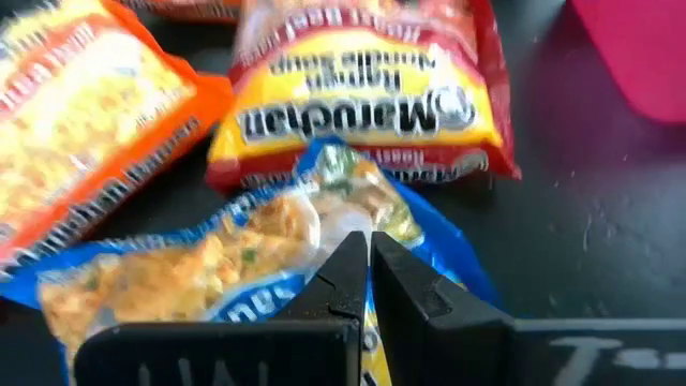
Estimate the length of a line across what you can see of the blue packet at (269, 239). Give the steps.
True size ≈ 15.0 cm
Endpoints: (21, 269), (445, 218)
Size in the image = √((445 − 21)² + (269 − 218)²) = 427 px
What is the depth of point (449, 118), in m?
0.141
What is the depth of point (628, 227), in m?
0.154
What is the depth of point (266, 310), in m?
0.104
